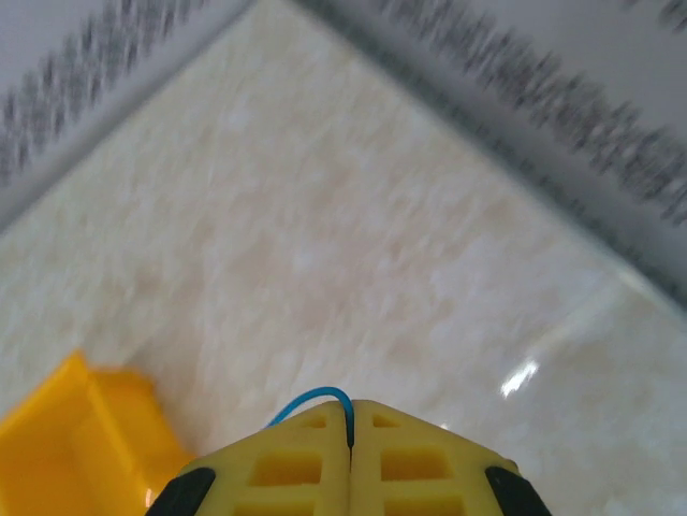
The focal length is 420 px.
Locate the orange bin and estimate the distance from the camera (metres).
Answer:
(64, 441), 0.416 metres

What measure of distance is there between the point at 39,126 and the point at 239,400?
0.41 metres

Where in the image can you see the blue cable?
(324,390)

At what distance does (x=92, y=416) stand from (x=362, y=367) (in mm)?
283

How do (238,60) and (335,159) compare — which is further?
(238,60)

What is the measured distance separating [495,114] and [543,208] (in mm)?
93

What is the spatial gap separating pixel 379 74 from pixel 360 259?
0.21 metres

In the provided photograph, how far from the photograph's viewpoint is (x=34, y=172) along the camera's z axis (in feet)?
1.74

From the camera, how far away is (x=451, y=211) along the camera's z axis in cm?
37.6

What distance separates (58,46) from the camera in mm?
454

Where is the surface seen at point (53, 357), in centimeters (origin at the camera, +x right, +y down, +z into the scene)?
(-32.2, 10.5, 46.2)

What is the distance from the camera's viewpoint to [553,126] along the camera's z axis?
1.039 feet

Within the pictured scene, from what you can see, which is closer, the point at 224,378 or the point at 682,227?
the point at 682,227

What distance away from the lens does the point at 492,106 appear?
1.206ft

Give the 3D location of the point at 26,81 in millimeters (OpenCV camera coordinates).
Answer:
(-348, -199, 459)

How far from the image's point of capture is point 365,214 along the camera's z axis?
40.1 centimetres

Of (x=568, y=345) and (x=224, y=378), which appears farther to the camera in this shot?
(x=224, y=378)

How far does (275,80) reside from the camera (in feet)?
1.59

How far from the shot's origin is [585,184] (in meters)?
0.33
